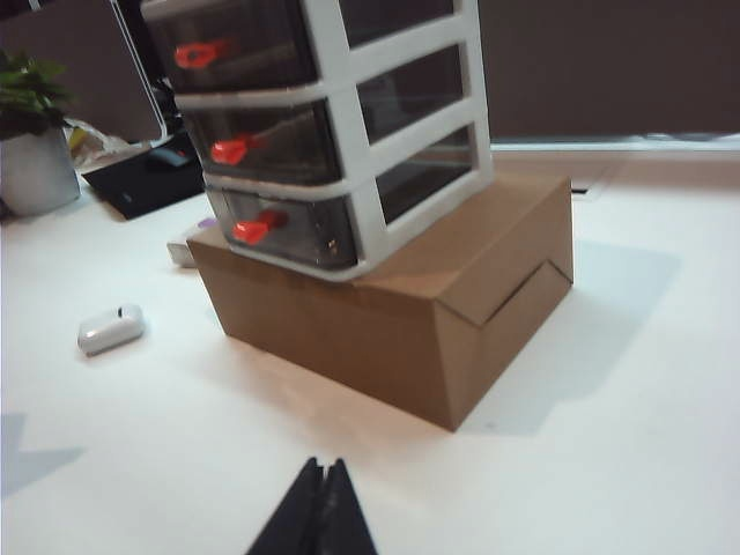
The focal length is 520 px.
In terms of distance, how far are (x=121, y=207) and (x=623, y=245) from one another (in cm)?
70.8

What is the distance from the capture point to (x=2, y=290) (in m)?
0.657

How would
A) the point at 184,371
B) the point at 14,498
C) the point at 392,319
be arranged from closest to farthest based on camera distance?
the point at 392,319
the point at 14,498
the point at 184,371

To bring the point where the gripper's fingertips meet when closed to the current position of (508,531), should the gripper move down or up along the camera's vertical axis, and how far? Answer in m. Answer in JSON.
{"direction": "down", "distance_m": 0.084}

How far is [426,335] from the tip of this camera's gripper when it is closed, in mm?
190

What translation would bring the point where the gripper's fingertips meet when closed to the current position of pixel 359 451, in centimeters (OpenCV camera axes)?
(-0.1, 6.7, 21.6)

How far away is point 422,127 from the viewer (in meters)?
0.323

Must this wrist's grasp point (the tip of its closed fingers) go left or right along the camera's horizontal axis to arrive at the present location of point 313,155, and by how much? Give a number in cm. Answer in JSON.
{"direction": "left", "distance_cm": 2.5}

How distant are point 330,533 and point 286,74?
23.6 cm

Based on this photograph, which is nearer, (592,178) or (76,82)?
(592,178)

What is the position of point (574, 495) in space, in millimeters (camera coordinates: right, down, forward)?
(97, 107, 259)

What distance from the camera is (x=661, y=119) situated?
59.2cm

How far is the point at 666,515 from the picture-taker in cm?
24.0

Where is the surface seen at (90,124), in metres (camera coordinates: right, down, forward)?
(-0.728, -0.386, 1.347)

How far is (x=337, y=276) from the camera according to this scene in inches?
12.02

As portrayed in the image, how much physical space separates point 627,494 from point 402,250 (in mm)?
173

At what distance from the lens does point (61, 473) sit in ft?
1.139

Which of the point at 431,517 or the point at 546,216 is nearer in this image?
the point at 431,517

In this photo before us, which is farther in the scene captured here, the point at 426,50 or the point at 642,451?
the point at 426,50

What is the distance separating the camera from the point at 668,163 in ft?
1.906

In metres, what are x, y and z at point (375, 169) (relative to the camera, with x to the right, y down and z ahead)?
(-0.001, -0.060, 0.295)

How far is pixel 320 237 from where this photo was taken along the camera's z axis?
302 mm

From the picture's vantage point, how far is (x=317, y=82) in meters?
0.260

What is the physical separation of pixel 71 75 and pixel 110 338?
3.640 ft

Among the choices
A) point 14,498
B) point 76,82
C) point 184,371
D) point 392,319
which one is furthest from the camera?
point 76,82

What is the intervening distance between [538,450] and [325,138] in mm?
202

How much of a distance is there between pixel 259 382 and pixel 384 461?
0.130m
